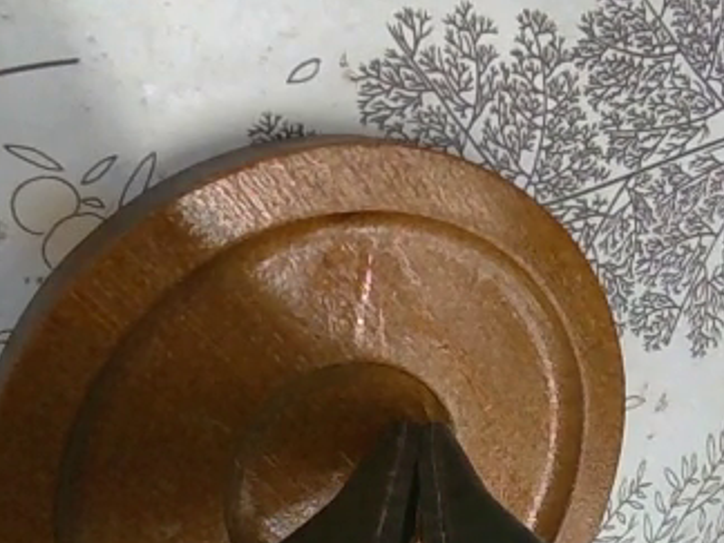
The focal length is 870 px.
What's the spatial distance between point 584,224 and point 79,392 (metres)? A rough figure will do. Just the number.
0.09

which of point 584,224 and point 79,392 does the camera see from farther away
point 584,224

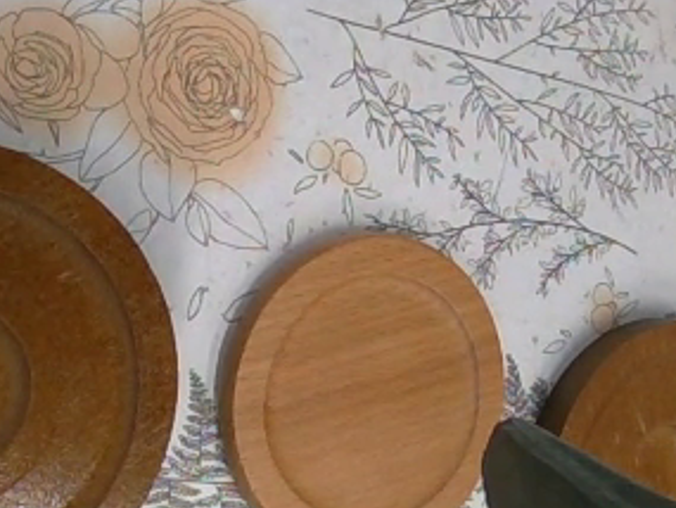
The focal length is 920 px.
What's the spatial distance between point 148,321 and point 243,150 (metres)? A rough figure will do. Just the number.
0.05

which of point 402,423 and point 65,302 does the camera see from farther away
point 402,423

